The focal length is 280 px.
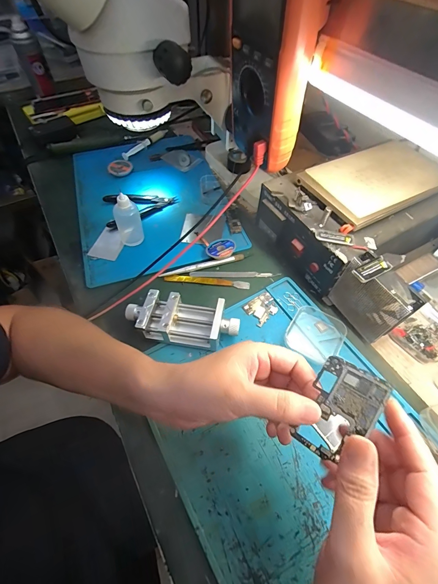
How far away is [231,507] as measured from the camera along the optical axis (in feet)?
0.85

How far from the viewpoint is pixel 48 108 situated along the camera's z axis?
2.103 feet

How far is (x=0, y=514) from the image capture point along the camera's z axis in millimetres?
392

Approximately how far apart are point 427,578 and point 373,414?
81 millimetres

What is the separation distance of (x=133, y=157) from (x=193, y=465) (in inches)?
21.54

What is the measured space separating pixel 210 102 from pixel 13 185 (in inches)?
30.87

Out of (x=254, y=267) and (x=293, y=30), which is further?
(x=254, y=267)

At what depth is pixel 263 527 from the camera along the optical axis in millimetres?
250

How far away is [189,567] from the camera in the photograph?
23.5cm

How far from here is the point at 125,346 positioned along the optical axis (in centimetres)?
27.2

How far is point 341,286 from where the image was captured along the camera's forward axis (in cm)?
34.9

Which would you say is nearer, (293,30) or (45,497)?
(293,30)

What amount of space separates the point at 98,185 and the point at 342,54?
16.57 inches

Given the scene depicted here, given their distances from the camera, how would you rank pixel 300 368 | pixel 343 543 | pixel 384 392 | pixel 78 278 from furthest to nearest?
1. pixel 78 278
2. pixel 300 368
3. pixel 384 392
4. pixel 343 543

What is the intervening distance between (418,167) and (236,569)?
50.8 cm

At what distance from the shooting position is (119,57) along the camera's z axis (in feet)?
0.97

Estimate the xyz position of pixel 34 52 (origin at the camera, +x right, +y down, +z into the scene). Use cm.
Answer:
(-39.9, -51.9, 61.1)

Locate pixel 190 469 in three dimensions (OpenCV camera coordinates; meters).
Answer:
(-0.028, 0.173, 0.275)

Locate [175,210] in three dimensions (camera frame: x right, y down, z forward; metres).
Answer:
(-0.076, -0.142, 0.492)

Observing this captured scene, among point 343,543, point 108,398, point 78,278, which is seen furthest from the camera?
point 78,278

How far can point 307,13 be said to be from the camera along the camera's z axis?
0.21m

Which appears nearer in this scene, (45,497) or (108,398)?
(108,398)

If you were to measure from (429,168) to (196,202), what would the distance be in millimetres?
350
